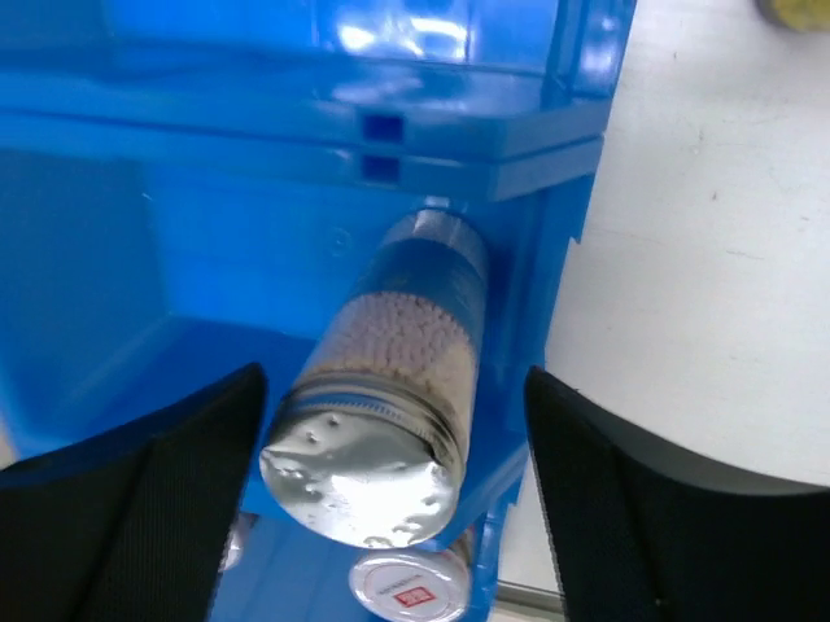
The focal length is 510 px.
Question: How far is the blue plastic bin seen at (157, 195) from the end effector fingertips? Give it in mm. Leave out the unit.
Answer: 204

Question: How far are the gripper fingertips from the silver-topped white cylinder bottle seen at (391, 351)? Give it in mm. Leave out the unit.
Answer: 7

